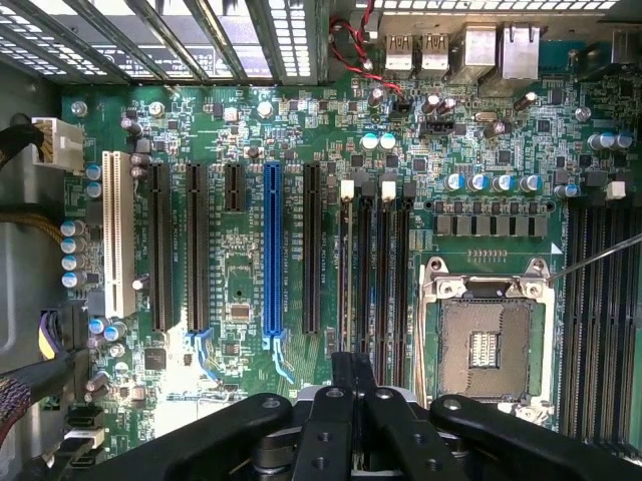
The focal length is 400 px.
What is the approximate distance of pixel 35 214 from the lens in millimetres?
198

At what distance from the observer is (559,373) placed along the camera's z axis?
0.218 m

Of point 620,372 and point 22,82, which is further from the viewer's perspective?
point 620,372

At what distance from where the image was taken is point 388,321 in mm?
215

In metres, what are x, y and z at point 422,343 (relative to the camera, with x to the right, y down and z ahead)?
(0.054, 0.052, 0.209)

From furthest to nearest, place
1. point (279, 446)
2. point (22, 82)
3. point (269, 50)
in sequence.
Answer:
point (22, 82)
point (269, 50)
point (279, 446)

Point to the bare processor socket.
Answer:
[489, 346]

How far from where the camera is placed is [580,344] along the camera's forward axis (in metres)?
0.217

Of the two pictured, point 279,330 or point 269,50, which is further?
point 279,330

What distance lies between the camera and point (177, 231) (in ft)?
0.706

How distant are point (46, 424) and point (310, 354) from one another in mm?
148

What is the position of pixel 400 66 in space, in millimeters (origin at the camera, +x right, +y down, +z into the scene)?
(40, -88, 193)

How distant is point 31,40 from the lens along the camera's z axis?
159 mm

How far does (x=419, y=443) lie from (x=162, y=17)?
0.529ft

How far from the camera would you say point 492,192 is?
0.697ft

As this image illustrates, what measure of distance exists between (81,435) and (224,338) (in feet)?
0.309

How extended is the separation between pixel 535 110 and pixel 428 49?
69mm

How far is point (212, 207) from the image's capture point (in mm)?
215
